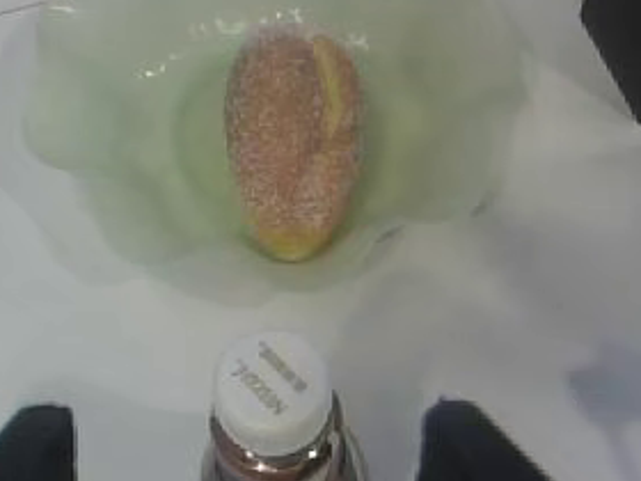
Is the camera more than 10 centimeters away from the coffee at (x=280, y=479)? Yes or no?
yes
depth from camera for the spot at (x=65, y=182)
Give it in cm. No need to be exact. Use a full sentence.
In this image, the depth of the spot at (x=65, y=182) is roughly 53 centimeters.
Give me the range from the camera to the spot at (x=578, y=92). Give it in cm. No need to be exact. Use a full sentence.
The spot at (x=578, y=92) sits 55 centimeters from the camera.
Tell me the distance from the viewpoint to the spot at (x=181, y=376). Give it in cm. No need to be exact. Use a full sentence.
The depth at the spot at (x=181, y=376) is 48 centimeters.
